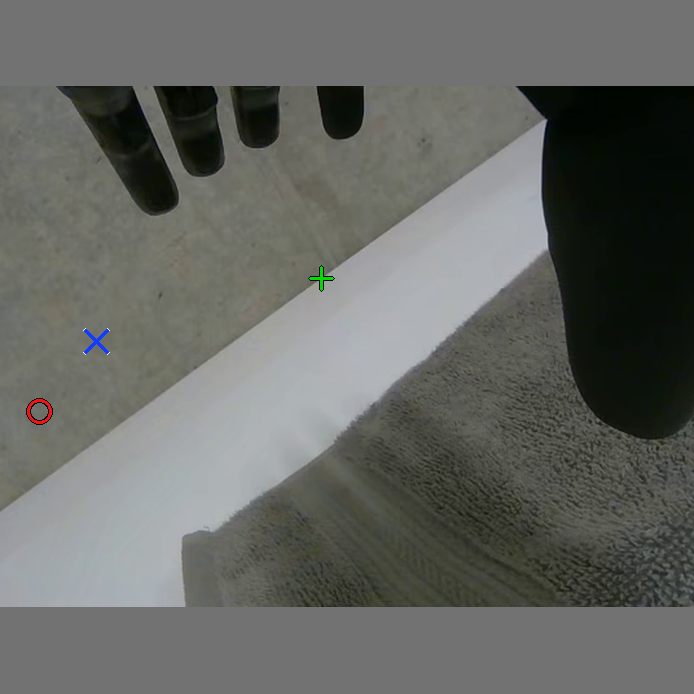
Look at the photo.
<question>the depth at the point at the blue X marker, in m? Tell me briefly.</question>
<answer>I'd say 0.600 meters.</answer>
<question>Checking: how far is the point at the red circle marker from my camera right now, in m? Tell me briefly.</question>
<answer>Depth: 0.592 meters.</answer>
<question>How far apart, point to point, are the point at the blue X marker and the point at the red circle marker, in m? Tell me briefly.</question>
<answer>Approximately 0.101 meters.</answer>
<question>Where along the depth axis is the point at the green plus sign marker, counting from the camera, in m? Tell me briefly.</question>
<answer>I'd say 0.695 meters.</answer>
